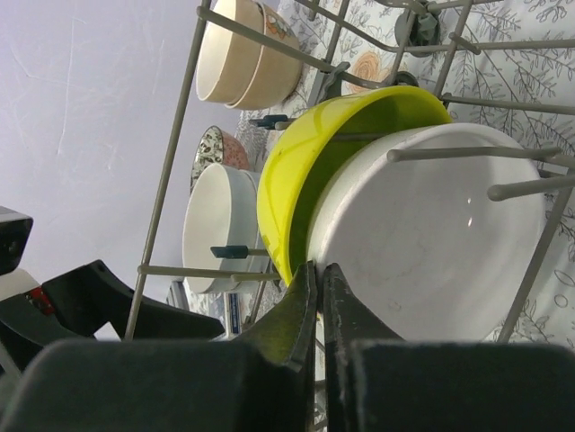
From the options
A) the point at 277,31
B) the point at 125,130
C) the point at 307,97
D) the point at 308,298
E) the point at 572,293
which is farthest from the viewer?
the point at 125,130

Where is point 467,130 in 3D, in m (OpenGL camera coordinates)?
(0.065, 0.031, -0.135)

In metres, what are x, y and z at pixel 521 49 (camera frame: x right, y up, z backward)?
(0.135, 0.097, -0.212)

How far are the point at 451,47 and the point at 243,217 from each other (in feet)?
0.65

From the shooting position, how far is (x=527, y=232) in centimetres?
16.1

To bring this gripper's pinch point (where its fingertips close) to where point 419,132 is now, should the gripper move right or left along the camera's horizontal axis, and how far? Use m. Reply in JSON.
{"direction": "right", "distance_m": 0.034}

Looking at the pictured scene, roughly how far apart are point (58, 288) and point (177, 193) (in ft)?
1.29

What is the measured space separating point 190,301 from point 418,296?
0.56 m

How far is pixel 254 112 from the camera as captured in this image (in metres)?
0.54

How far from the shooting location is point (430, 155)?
135mm

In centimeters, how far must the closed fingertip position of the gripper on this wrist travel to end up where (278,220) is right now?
2.5

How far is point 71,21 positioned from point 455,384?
1.969 feet

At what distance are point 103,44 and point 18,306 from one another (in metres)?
0.41

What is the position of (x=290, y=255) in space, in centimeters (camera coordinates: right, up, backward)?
(0.2, -1.5, -15.4)

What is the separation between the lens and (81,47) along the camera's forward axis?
0.52 m

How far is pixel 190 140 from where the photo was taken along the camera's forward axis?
63.6cm

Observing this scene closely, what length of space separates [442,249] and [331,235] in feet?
0.23

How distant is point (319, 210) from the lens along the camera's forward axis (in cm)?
14.6

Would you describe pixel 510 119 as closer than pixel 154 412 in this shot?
No

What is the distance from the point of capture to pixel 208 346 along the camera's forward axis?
0.03 metres

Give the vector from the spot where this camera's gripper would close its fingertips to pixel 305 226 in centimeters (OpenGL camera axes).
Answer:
(-0.6, 1.6, -1.5)

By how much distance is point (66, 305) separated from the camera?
11.54 inches

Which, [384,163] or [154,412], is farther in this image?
[384,163]

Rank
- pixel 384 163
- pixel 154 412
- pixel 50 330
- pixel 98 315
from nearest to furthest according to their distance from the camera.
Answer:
pixel 154 412 < pixel 384 163 < pixel 50 330 < pixel 98 315

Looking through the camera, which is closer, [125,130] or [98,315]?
[98,315]

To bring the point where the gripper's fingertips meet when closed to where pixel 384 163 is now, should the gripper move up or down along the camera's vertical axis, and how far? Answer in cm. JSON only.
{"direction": "up", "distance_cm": 3.8}

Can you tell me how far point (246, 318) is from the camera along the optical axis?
47.5cm
